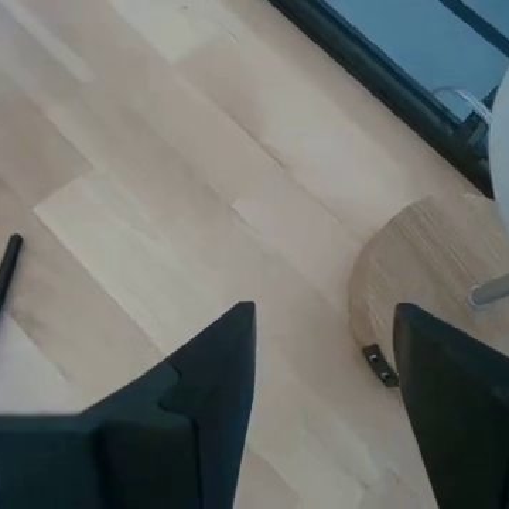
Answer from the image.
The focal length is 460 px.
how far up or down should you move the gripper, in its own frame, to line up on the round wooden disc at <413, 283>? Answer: Down: 5.6 cm.
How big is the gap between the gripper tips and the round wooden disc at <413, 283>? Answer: 17.4 cm.
